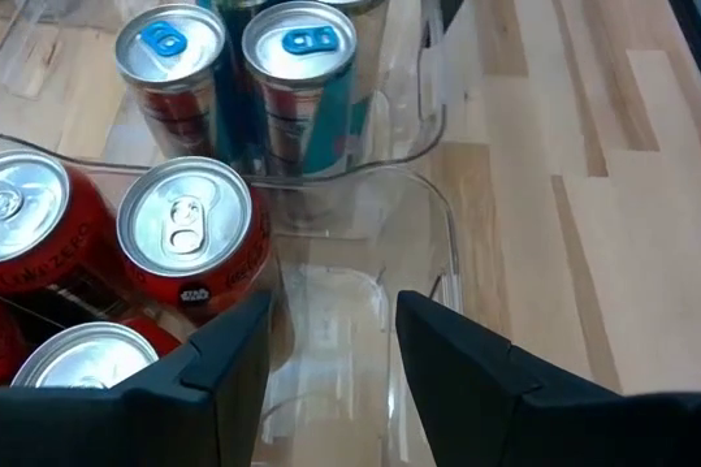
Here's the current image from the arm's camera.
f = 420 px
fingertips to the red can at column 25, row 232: 13 centimeters
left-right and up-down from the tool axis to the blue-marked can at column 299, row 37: 1 centimeter to the left, 8 centimeters up
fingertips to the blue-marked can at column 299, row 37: 14 centimeters
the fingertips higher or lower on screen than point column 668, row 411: higher
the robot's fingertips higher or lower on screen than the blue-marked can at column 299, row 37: lower
